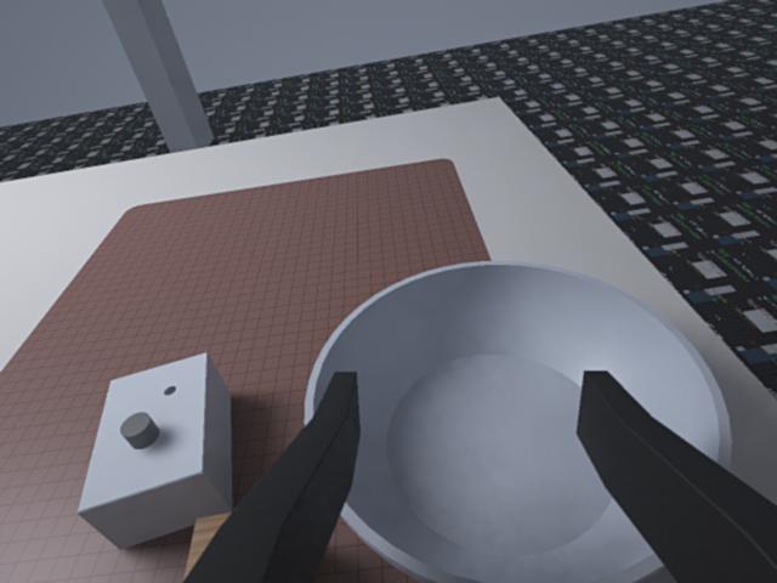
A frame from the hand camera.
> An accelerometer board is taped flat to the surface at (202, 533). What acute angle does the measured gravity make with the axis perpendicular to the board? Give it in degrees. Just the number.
0
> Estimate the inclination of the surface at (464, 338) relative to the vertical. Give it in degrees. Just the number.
45
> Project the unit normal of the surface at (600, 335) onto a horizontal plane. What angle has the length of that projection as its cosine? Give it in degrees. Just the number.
32
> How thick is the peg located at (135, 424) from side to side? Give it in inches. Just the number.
0.4
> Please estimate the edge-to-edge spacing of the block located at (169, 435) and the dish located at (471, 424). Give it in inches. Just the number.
1.6
